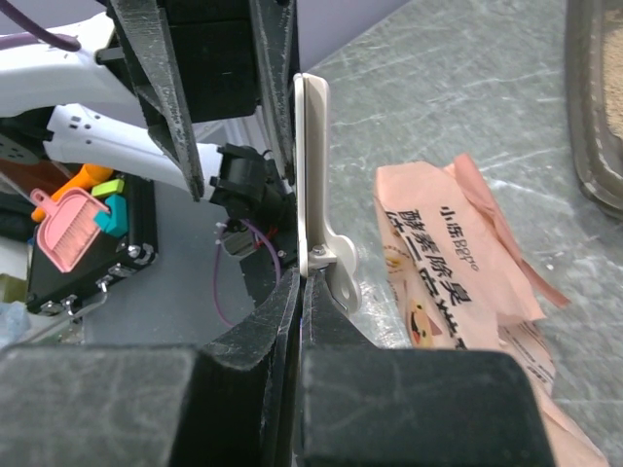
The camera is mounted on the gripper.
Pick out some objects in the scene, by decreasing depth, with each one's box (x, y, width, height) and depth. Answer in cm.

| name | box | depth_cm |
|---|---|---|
| pink dustpan | [30, 188, 79, 84] | 74.3 |
| yellow-green block | [92, 179, 33, 19] | 72.8 |
| teal block | [93, 211, 17, 21] | 69.2 |
| black case | [26, 175, 132, 140] | 67.8 |
| teal block | [104, 195, 24, 43] | 67.1 |
| pink plastic bag | [375, 155, 233, 312] | 31.7 |

